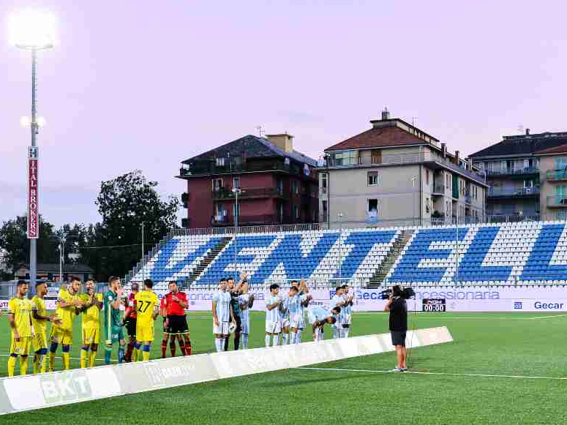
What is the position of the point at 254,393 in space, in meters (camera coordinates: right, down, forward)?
(-0.49, 3.11, 14.89)

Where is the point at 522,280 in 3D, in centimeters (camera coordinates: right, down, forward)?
(1621, 465, 6061)

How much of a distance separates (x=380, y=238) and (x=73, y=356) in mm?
50991

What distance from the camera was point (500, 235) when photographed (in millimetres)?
68350

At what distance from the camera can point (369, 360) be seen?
21.0m

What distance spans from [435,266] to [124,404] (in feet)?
175

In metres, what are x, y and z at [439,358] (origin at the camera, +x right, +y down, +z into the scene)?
(3.79, 3.58, 21.56)

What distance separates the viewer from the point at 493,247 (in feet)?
218

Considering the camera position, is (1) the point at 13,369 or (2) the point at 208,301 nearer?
(1) the point at 13,369

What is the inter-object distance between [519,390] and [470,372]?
3.02 meters

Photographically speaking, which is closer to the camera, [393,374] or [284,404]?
[284,404]

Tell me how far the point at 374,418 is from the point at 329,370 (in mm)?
6525

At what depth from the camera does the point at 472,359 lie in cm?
2136

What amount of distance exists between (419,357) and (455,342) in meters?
5.51

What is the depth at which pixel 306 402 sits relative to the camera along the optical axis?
13901mm

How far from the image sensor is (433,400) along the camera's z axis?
14.2 metres

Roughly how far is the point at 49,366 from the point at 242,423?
894 cm

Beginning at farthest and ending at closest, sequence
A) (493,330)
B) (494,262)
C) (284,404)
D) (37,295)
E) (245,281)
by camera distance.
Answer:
1. (494,262)
2. (493,330)
3. (245,281)
4. (37,295)
5. (284,404)

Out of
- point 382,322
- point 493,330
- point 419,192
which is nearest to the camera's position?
point 493,330

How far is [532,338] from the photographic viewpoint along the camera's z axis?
28.6m

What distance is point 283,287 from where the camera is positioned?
214 feet

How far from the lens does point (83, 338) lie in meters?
18.1

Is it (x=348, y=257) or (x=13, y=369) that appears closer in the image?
(x=13, y=369)
